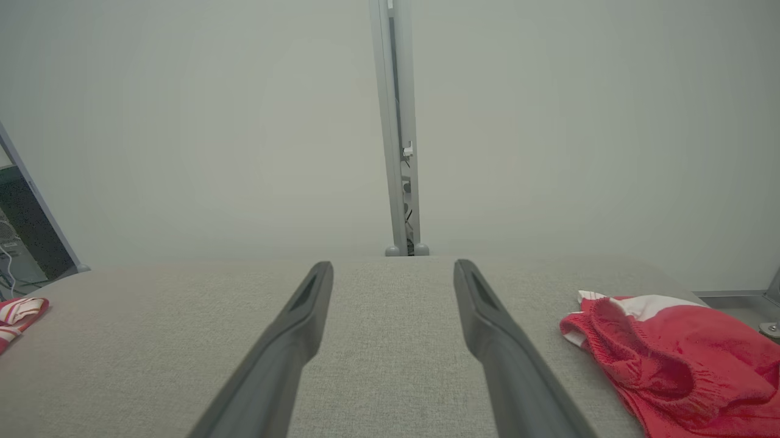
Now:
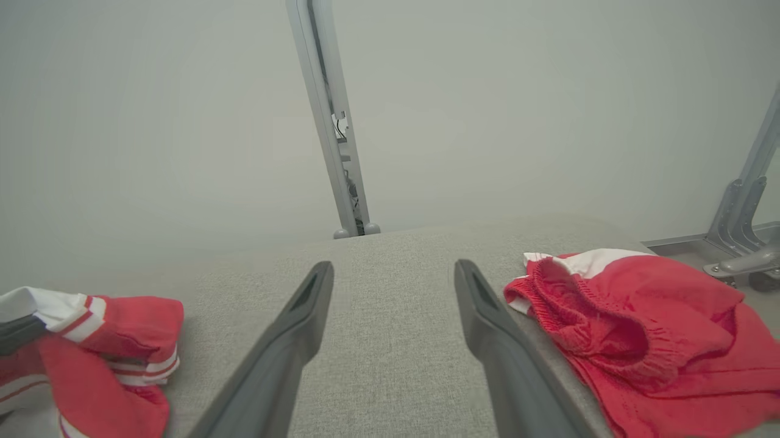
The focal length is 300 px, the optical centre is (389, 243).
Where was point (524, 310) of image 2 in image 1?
[578, 343]
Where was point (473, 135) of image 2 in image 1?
[530, 170]
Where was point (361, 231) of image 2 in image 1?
[410, 250]
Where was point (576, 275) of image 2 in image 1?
[631, 316]
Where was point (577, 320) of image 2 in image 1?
[630, 356]
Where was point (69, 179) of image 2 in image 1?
[165, 176]
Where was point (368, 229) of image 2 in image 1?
[417, 249]
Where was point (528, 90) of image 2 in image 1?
[588, 133]
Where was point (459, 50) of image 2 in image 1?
[525, 92]
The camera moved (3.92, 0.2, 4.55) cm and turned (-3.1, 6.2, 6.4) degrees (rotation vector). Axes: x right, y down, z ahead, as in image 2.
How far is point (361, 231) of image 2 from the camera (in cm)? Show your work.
Same point in image 1: (410, 250)
Lens distortion: small
Without the rotation = (410, 250) rotated by (3.1, -6.2, -6.4) degrees = (377, 233)
Shift in x = 377 - 361 = 16 px
Pixels from centre = 377 - 389 = -12 px
Depth = (focal length · move right - pixels from centre · move ahead) / shift = (300 · 3.92 - (-12) · 4.55) / 16 = (1176 - (-54.6)) / 16 = 1230.6 / 16 = 76.9 cm
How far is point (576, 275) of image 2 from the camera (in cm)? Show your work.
Same point in image 1: (631, 316)
Lens distortion: small
Without the rotation = (631, 316) rotated by (3.1, -6.2, -6.4) degrees = (585, 271)
Shift in x = 585 - 576 = 9 px, too small to triangulate
Depth by eye ≈ 22.7 cm
